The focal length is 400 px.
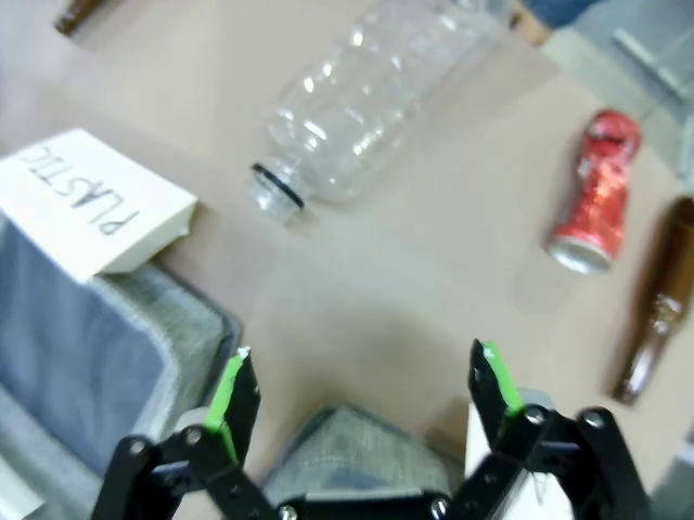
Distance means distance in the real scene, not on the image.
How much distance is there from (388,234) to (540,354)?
0.140 m

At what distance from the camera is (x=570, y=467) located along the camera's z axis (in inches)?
3.38

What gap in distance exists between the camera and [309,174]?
0.926ft

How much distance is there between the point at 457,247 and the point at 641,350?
17.3 cm

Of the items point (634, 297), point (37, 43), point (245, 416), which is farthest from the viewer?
point (37, 43)

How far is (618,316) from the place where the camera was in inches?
9.85

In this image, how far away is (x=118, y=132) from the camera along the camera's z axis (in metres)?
0.305

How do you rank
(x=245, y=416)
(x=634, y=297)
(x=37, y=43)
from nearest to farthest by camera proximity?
1. (x=245, y=416)
2. (x=634, y=297)
3. (x=37, y=43)

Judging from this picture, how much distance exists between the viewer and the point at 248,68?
0.297 m

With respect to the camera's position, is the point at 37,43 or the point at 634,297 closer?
the point at 634,297

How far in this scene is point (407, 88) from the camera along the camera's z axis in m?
0.282

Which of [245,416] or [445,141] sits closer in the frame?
[245,416]

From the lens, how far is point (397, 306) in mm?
268

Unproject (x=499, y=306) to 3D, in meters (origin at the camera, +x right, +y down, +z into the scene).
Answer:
(0.111, 0.024, 0.261)

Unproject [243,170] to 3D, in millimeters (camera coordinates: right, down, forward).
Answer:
(-74, -77, 287)

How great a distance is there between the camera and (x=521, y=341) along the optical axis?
25.6 centimetres

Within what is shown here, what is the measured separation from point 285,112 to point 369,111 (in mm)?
65

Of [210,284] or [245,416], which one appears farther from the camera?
[210,284]

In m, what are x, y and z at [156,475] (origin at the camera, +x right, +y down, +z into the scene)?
(-0.047, 0.052, 0.085)

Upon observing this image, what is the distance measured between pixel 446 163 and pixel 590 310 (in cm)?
15.5

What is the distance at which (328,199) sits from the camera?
0.279 metres

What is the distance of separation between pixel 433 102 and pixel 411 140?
38 millimetres

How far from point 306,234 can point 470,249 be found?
0.116 m
